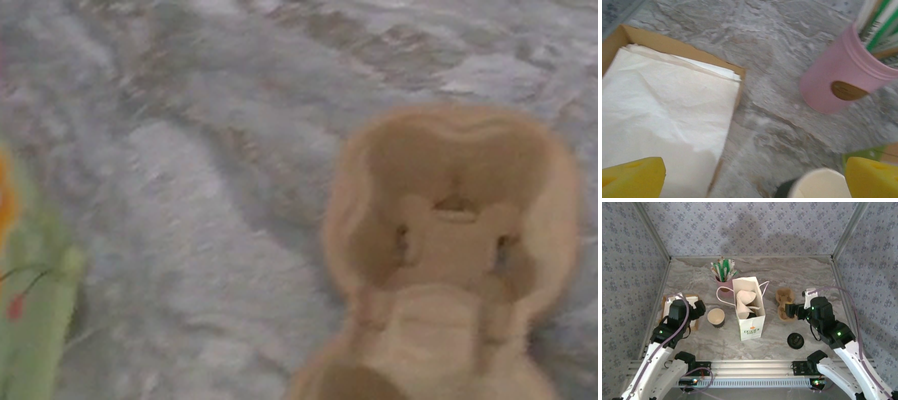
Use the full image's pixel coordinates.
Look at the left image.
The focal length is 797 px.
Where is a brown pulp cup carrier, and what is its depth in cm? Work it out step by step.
Location: (436, 374)
Edge pixels: (303, 371), (547, 377)
Apparent size = √((547 − 303)² + (377 − 371)²) = 244 px
True size ≈ 9.1 cm
Distance = focal length × true size / apparent size = 797 × 9.1 / 244 = 29.7 cm
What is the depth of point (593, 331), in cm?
35.3
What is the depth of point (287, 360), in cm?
36.4
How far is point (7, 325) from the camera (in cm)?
32.7
